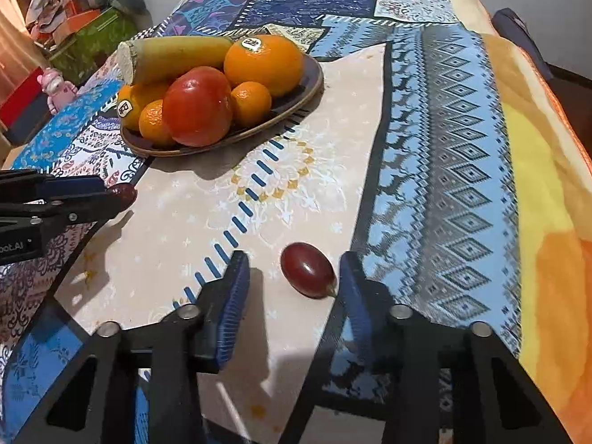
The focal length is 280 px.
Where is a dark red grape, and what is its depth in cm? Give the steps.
Pixel: (305, 266)
Endpoints: (286, 246), (330, 294)
Apparent size = √((330 − 286)² + (294 − 246)²) = 65 px
Physical size ≈ 2.9 cm
Distance = focal length × physical size ÷ apparent size = 280 × 2.9 ÷ 65 = 12.5 cm
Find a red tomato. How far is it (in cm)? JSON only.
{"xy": [196, 103], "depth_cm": 14.7}
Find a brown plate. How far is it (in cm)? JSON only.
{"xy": [300, 93], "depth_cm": 21.1}
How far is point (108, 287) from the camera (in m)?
0.133
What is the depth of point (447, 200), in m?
0.127
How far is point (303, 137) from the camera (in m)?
0.185
